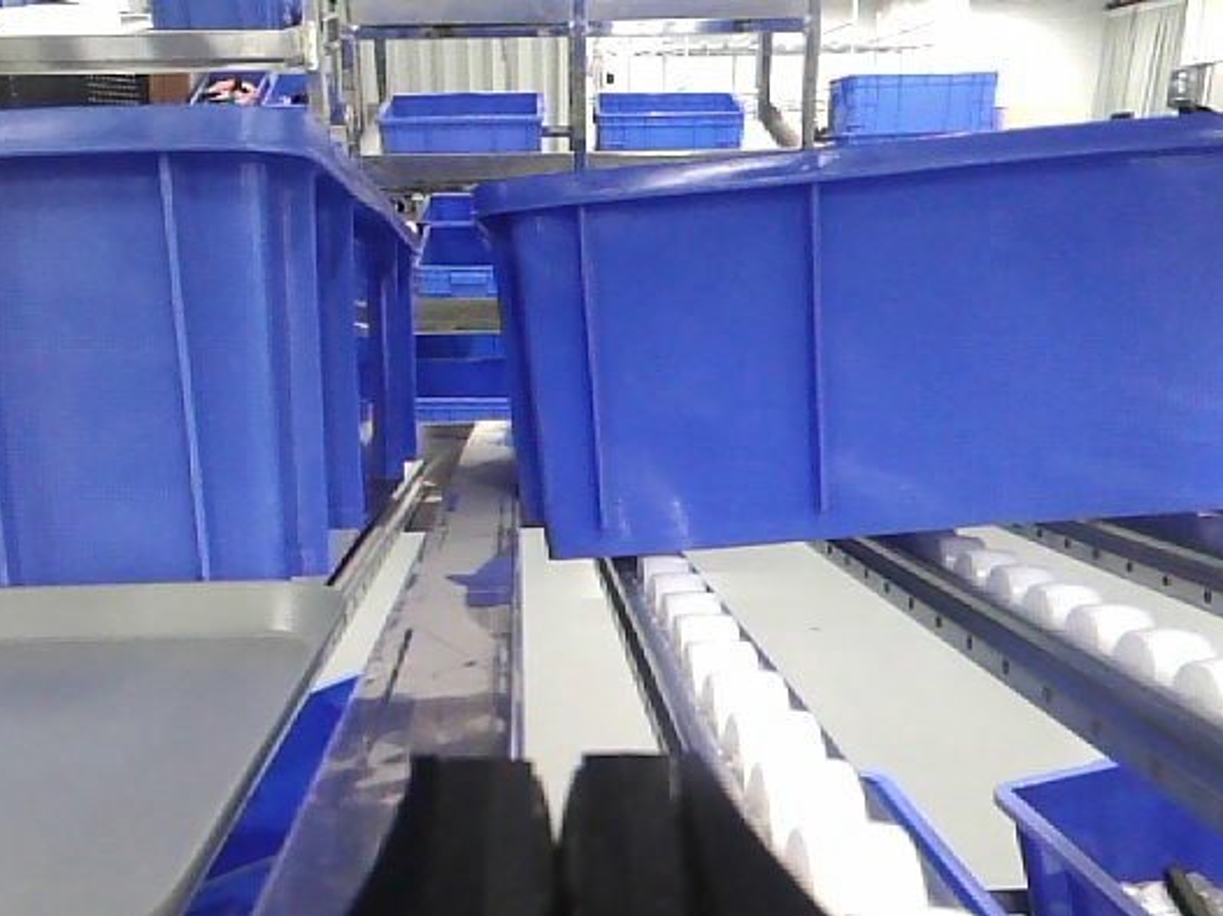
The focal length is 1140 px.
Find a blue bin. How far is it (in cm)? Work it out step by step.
Location: (928, 335)
Endpoints: (881, 144), (911, 529)
Size in the image = √((911 − 881)² + (529 − 144)²) = 386 px
Actual size ≈ 17.5 cm
Distance from the camera = focal length × actual size ÷ size in the image = 1140 × 17.5 ÷ 386 = 51.7 cm
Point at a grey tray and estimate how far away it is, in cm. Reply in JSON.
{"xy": [29, 761], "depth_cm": 28.3}
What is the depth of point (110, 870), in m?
0.24
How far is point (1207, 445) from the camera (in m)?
0.54
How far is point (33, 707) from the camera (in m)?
0.32
